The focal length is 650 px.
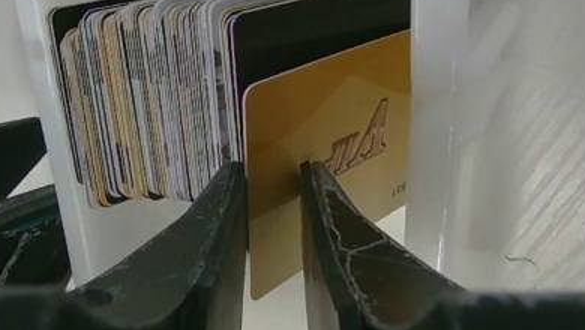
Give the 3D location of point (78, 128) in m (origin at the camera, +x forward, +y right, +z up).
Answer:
(0.180, -0.060, 0.010)

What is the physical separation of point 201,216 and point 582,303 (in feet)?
0.260

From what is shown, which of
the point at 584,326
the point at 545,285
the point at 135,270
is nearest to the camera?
the point at 584,326

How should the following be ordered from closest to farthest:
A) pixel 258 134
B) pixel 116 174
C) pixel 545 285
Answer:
pixel 258 134, pixel 116 174, pixel 545 285

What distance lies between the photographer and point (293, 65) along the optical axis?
152 mm

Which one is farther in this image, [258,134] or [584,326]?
[258,134]

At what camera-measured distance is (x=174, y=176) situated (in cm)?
17.2

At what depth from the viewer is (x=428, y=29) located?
125mm

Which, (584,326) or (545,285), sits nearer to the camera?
(584,326)

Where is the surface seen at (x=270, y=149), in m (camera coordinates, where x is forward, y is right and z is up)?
(0.144, -0.005, 0.004)

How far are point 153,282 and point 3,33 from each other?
0.825 ft

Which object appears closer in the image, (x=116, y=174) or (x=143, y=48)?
(x=143, y=48)

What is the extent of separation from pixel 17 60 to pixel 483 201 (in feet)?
0.704

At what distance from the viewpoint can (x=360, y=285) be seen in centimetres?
8.1

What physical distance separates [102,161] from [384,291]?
0.122 meters

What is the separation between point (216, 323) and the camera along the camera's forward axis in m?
0.083

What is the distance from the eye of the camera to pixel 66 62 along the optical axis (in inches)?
6.72

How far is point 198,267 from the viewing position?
0.284ft

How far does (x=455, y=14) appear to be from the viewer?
0.399 ft

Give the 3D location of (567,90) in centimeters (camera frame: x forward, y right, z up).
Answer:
(19.1, 8.1, 2.2)

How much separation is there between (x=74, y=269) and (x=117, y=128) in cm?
5.9

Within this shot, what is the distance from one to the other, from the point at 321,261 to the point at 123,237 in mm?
124

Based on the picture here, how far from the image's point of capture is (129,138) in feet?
0.565
